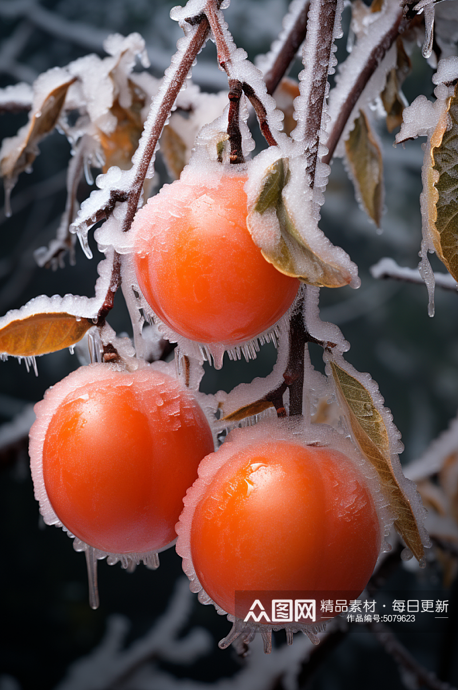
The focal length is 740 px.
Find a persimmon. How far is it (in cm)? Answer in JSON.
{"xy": [279, 522], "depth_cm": 24.3}
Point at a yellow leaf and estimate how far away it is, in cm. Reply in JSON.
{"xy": [377, 451], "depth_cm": 24.7}
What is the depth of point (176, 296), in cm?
24.1
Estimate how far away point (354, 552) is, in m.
0.250
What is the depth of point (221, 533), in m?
0.246
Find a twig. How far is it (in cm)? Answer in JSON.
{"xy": [162, 114], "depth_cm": 25.2}
